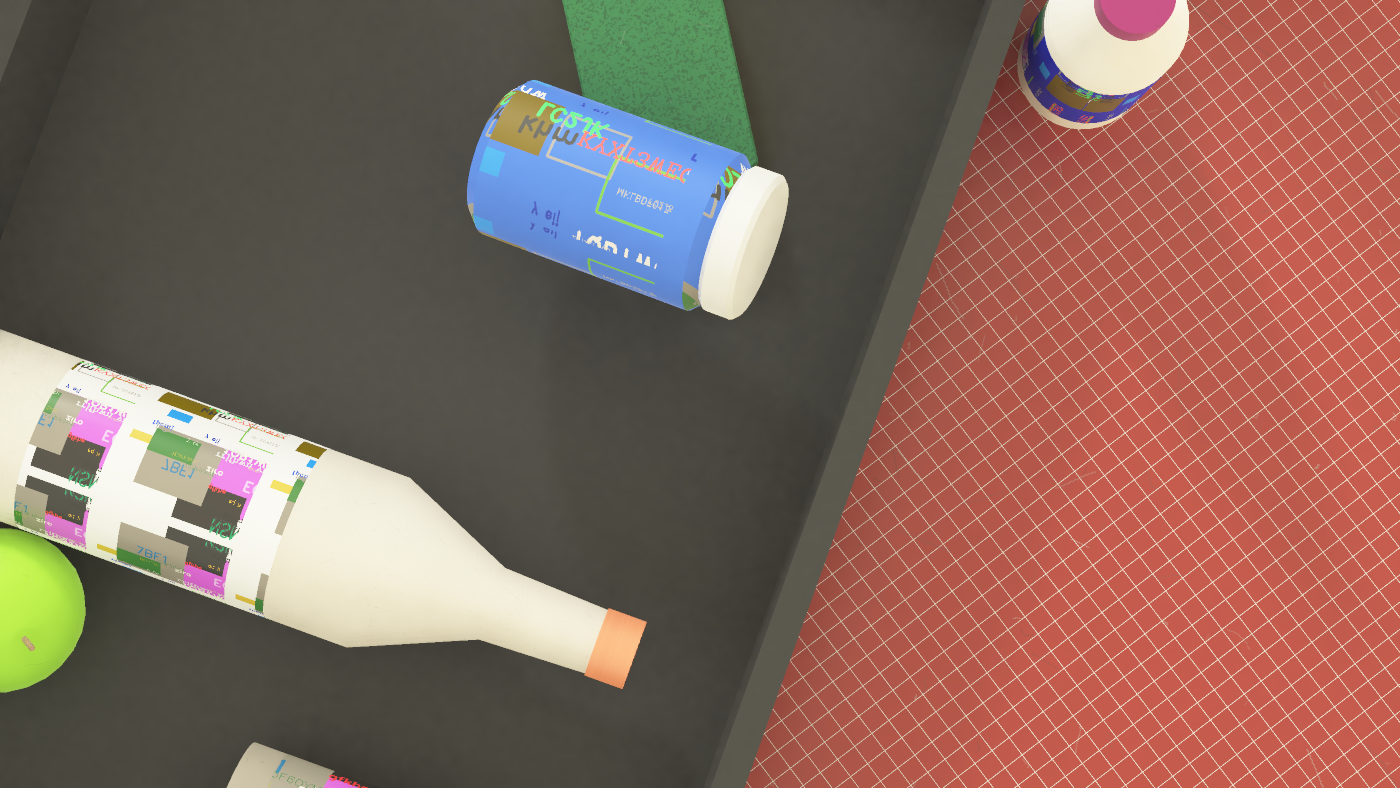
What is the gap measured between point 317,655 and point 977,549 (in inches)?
11.55

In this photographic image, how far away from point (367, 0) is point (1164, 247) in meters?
0.372

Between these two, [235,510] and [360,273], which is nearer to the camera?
[235,510]

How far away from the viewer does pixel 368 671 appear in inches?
39.73

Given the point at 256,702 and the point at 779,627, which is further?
the point at 256,702

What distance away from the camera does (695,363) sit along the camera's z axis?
1.019 meters

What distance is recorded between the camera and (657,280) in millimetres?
927

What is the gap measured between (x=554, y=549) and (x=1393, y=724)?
376 millimetres

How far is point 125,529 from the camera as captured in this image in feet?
3.094

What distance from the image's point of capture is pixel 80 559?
101.2 centimetres

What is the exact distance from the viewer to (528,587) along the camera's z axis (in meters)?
0.964

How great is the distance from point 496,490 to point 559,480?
0.028 metres

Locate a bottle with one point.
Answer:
(267,520)

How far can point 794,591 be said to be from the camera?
94.0 cm

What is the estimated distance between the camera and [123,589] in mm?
1011

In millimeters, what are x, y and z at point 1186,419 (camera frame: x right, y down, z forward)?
(215, 11, 1021)

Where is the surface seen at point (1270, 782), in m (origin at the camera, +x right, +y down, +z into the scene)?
(0.250, 0.170, 1.010)
